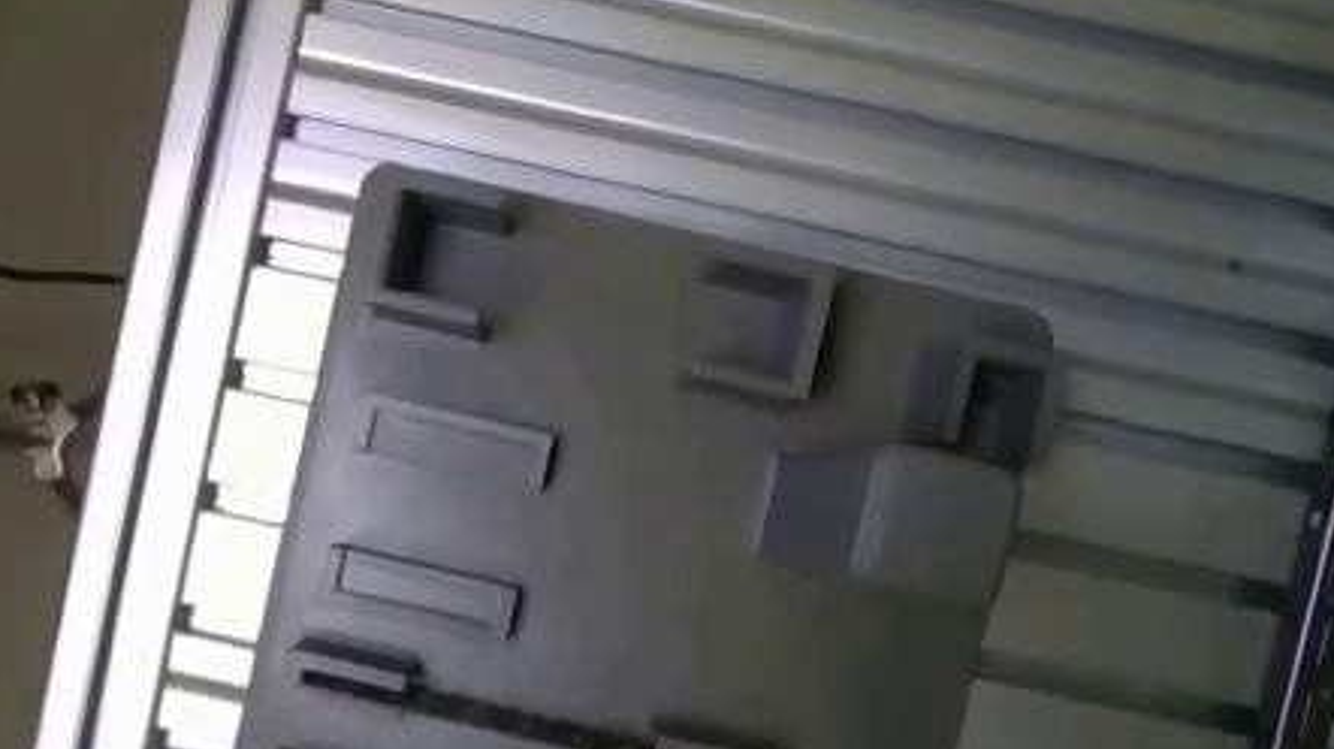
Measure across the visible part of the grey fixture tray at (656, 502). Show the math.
Real size ≈ 21.5 cm
Edge pixels: (296, 488), (978, 645)
Apparent size = sqrt((978 - 296)^2 + (645 - 488)^2) = 700 px
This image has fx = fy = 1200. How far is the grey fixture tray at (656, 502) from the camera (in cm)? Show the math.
Distance = focal length * real size / apparent size = 1200 * 21.5 / 700 = 36.9 cm
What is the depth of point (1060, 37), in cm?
36.4
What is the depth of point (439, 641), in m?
0.37
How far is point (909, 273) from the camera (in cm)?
36.9
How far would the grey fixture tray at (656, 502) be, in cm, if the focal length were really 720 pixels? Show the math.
Distance = focal length * real size / apparent size = 720 * 21.5 / 700 = 22.1 cm
